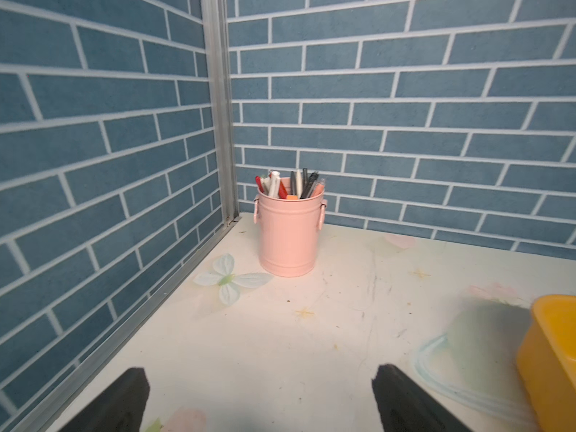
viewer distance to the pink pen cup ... 13.7in
